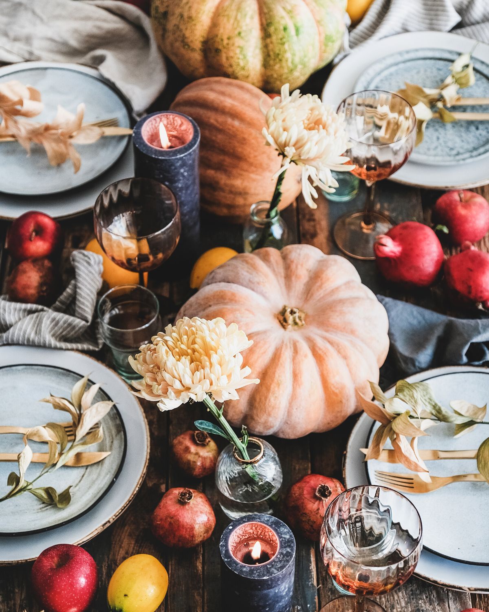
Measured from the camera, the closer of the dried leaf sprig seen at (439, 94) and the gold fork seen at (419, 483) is the gold fork.
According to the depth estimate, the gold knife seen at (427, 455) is 1.1m from the camera.
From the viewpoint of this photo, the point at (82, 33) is 1.6m away.
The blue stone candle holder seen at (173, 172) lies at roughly 1.2m from the camera.
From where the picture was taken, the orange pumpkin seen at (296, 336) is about 1.2m away.
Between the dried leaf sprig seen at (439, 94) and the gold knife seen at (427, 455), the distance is 0.6m.
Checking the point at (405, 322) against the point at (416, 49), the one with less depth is the point at (405, 322).
